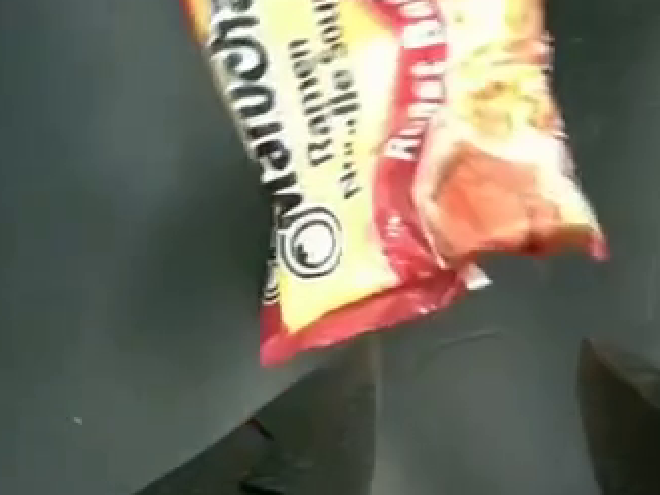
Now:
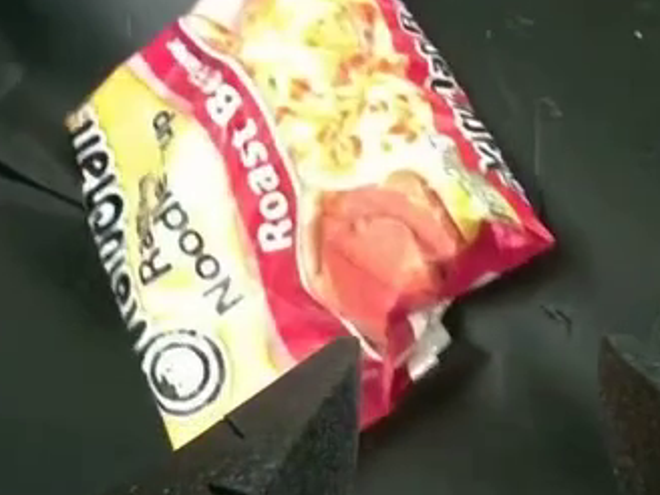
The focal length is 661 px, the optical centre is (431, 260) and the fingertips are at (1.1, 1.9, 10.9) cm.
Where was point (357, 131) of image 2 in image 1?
[510, 110]
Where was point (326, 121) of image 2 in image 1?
[483, 85]
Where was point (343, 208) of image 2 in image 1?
[480, 166]
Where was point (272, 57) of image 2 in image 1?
[473, 15]
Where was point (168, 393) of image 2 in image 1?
[298, 257]
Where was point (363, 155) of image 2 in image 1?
[511, 133]
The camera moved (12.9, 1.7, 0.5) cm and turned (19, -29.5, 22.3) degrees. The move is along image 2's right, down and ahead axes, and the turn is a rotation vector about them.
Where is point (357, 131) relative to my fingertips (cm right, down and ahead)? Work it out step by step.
Same point in image 1: (510, 110)
Lens distortion: small
Corrected for the turn = (510, 110) rotated by (-19, 29.5, -22.3) degrees = (865, 227)
Disparity in x = 865 - 357 = 508 px
Pixels from centre = 865 - 431 = 434 px
Depth = (focal length * move right - pixels from centre * move ahead) / disparity = (661 * 12.9 - 434 * 0.5) / 508 = (8526.9 - 217) / 508 = 8309.9 / 508 = 16.4 cm
Right of the camera = (x - centre x) * depth / focal length = (357 - 431) * 16.4 / 661 = -1.8 cm
Down from the camera = (y - centre y) * depth / focal length = (131 - 260) * 16.4 / 661 = -3.2 cm
From the fingertips = (right, down, depth) - fingertips = (-1.8, -3.2, 16.4) - (1.1, 1.9, 10.9) = (-2.9, -5.1, 5.5) cm
Between the fingers? no
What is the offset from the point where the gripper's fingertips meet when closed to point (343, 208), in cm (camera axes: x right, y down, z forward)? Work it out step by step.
Same point in image 1: (480, 166)
Lens distortion: small
Corrected for the turn = (480, 166) rotated by (-19, 29.5, -22.3) degrees = (863, 299)
Disparity in x = 863 - 343 = 520 px
Pixels from centre = 863 - 431 = 432 px
Depth = (focal length * move right - pixels from centre * move ahead) / disparity = (661 * 12.9 - 432 * 0.5) / 520 = (8526.9 - 216) / 520 = 8310.9 / 520 = 16.0 cm
Right of the camera = (x - centre x) * depth / focal length = (343 - 431) * 16.0 / 661 = -2.1 cm
Down from the camera = (y - centre y) * depth / focal length = (208 - 260) * 16.0 / 661 = -1.3 cm
From the fingertips = (right, down, depth) - fingertips = (-2.1, -1.3, 16.0) - (1.1, 1.9, 10.9) = (-3.2, -3.2, 5.1) cm
Between the fingers? no
